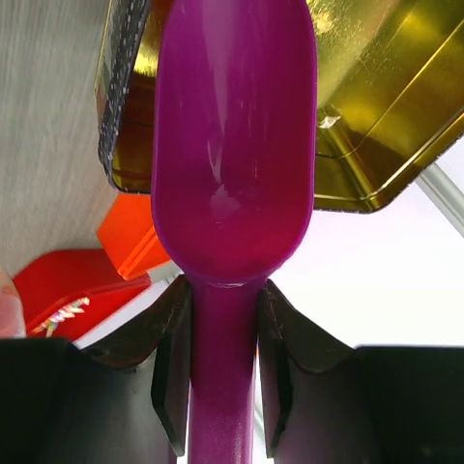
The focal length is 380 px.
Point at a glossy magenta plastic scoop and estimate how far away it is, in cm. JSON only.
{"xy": [235, 106], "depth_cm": 11.6}
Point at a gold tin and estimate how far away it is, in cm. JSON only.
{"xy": [413, 70], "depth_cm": 20.0}
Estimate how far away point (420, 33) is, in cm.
19.1
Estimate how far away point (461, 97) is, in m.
0.186
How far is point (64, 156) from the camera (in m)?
0.268
